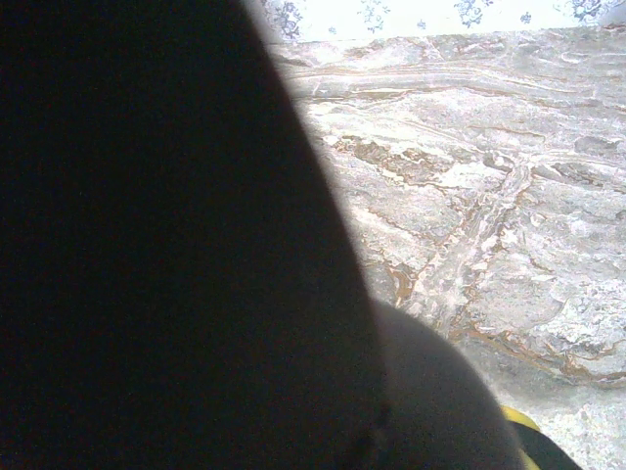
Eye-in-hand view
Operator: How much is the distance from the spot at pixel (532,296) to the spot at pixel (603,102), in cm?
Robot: approximately 22.3cm
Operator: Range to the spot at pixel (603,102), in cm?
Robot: approximately 35.7cm
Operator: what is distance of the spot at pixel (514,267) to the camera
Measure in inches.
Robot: approximately 11.3in
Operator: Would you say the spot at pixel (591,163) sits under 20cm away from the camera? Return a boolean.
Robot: false
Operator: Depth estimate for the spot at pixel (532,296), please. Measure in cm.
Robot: approximately 27.1cm
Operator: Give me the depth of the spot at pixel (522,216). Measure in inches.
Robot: approximately 12.2in
